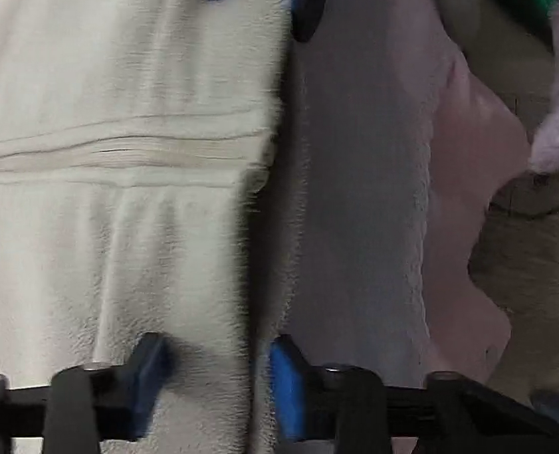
camera to the point at x=189, y=334 distance pls
[millimeters]
Answer:
134 mm.
camera to the point at x=190, y=24 distance pls
[millimeters]
Answer:
167 mm.
camera to the point at x=404, y=422 distance pls
[millimeters]
Answer:
88 mm.
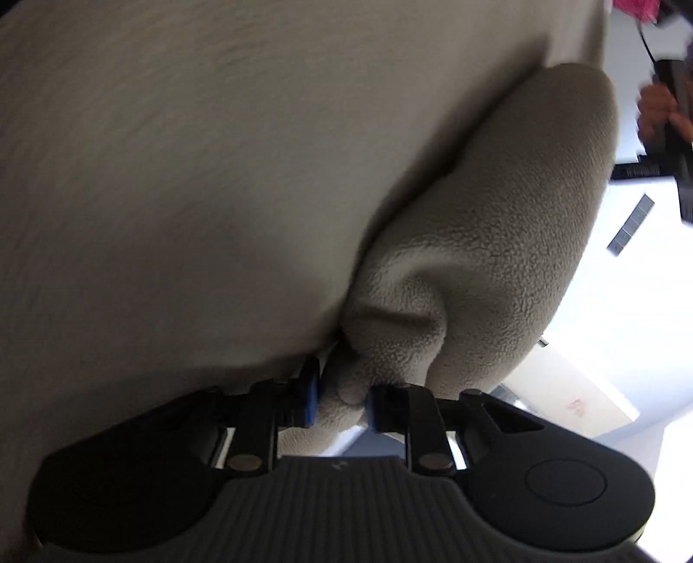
camera to the point at x=567, y=323 distance pls
[millimeters]
Answer:
1892 mm.
camera to the point at x=607, y=292 distance pls
[millimeters]
Answer:
1571 mm.
camera to the point at x=593, y=326 distance pls
[millimeters]
Answer:
1741 mm.
